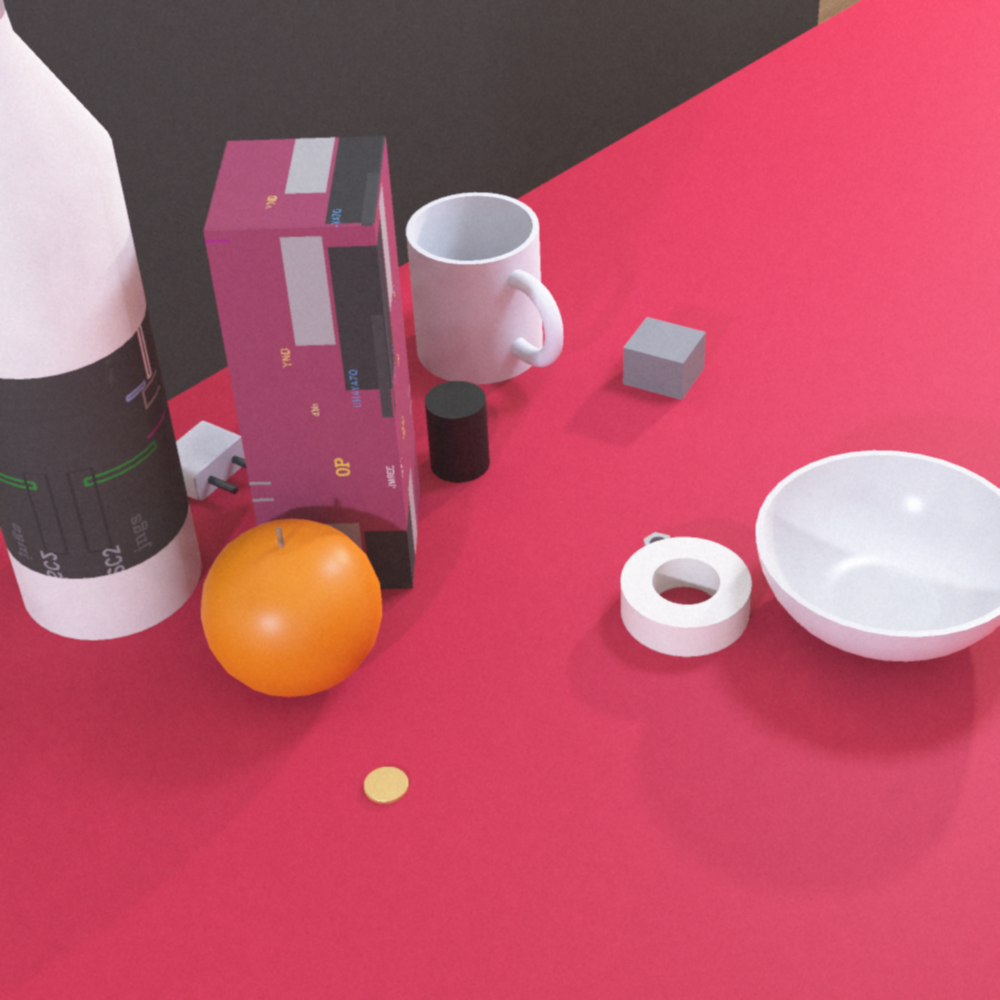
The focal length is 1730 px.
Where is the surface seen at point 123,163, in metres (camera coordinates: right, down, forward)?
(-0.276, -0.246, 1.267)

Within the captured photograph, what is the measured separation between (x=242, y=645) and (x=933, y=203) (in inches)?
22.23

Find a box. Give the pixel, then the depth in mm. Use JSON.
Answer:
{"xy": [318, 339], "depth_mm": 741}

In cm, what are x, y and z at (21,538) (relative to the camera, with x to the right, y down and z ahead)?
(-21.8, 1.8, 78.9)

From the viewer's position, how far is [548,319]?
908 mm

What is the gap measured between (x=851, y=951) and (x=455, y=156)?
995mm

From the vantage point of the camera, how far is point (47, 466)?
2.466 ft

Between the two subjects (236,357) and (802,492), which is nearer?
(236,357)

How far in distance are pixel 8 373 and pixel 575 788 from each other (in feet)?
0.970

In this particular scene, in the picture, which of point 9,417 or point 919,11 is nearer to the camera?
point 9,417

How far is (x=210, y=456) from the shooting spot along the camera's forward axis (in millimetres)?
892

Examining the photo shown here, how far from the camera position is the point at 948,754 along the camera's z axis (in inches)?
29.40

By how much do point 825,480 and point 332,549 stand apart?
0.244 metres

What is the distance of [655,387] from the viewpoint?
0.945 m

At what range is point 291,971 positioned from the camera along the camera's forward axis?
26.72 inches

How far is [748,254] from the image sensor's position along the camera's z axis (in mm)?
1047

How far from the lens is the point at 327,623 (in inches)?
29.33

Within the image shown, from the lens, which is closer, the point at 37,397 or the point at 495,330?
the point at 37,397
